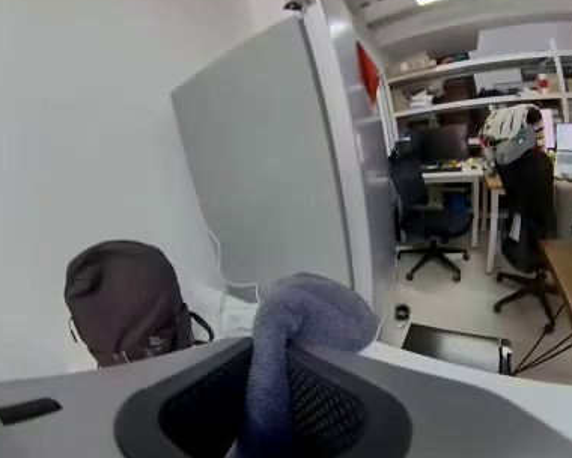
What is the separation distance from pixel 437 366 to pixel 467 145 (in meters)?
2.75

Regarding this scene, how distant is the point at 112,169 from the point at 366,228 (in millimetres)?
781

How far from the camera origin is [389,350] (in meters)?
0.19

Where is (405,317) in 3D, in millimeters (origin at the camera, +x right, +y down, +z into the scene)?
(847, 622, 1471)

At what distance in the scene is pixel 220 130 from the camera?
59.8 cm

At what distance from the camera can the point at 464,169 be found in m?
1.98

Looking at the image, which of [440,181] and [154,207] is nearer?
[154,207]

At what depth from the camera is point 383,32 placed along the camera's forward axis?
8.072 feet

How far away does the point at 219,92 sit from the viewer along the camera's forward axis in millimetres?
549

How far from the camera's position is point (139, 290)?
423 millimetres

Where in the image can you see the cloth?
(294, 324)

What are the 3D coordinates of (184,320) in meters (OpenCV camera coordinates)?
(-0.247, 0.227, 0.509)

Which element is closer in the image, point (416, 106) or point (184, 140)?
point (184, 140)

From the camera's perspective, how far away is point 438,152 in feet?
7.28

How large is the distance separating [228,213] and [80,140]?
0.54 meters

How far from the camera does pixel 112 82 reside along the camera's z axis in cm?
56.9

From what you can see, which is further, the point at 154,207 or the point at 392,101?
the point at 392,101

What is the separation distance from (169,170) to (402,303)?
1.76 meters
